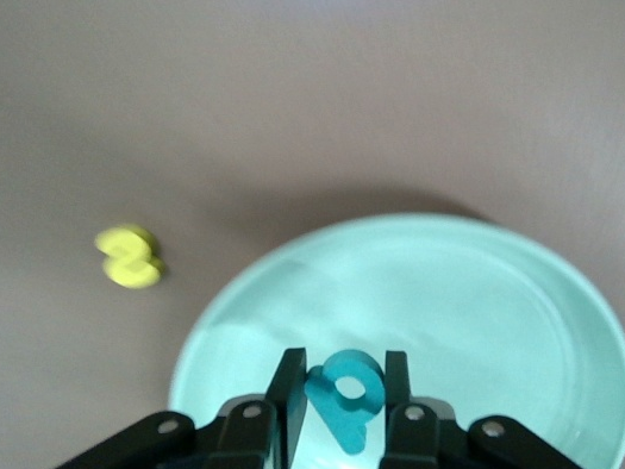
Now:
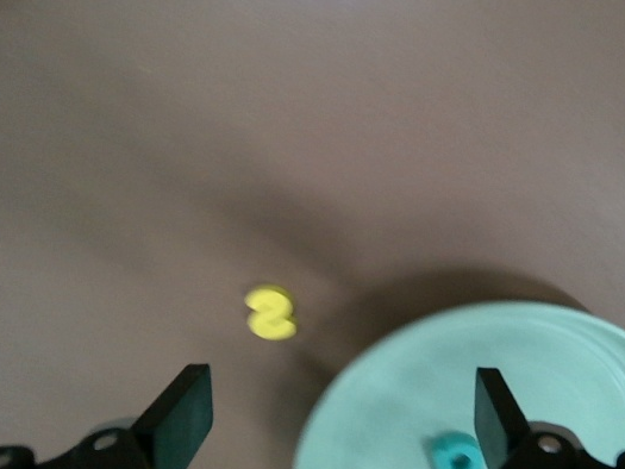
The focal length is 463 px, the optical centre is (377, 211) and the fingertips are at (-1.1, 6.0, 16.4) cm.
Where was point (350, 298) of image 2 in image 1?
[224, 232]
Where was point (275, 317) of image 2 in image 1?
[133, 261]
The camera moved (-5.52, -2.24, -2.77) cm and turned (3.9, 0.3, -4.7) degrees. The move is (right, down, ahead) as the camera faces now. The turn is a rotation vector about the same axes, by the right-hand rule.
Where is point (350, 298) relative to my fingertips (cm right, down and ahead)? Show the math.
In image 1: (224, 232)
Lens distortion: small
Without the rotation = (224, 232) rotated by (-3.9, -0.3, 4.7) degrees = (218, 251)
Disparity in x = 218 - 350 = -132 px
Pixels from centre = 218 - 377 = -159 px
Depth = (focal length × move right - pixels from centre × move ahead) / disparity = (463 × (-5.52) - (-159) × (-2.77)) / (-132) = (-2555.76 - 440.43) / (-132) = -2996.19 / (-132) = 22.7 cm
Right of the camera = (x - centre x) × depth / focal length = (350 - 377) × 22.7 / 463 = -1.3 cm
Down from the camera = (y - centre y) × depth / focal length = (298 - 211) × 22.7 / 463 = 4.3 cm
From the fingertips = (right, down, depth) - fingertips = (-1.3, 4.3, 22.7) - (-1.1, 6.0, 16.4) = (-0.2, -1.7, 6.3) cm
Between the fingers? no
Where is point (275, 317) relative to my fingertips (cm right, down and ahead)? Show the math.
In image 1: (133, 261)
Lens distortion: small
Without the rotation = (133, 261) rotated by (-3.9, -0.3, 4.7) degrees = (123, 273)
Disparity in x = 123 - 275 = -152 px
Pixels from centre = 123 - 377 = -254 px
Depth = (focal length × move right - pixels from centre × move ahead) / disparity = (463 × (-5.52) - (-254) × (-2.77)) / (-152) = (-2555.76 - 703.58) / (-152) = -3259.34 / (-152) = 21.4 cm
Right of the camera = (x - centre x) × depth / focal length = (275 - 377) × 21.4 / 463 = -4.7 cm
Down from the camera = (y - centre y) × depth / focal length = (317 - 211) × 21.4 / 463 = 4.9 cm
From the fingertips = (right, down, depth) - fingertips = (-4.7, 4.9, 21.4) - (-1.1, 6.0, 16.4) = (-3.6, -1.1, 5.0) cm
Between the fingers? no
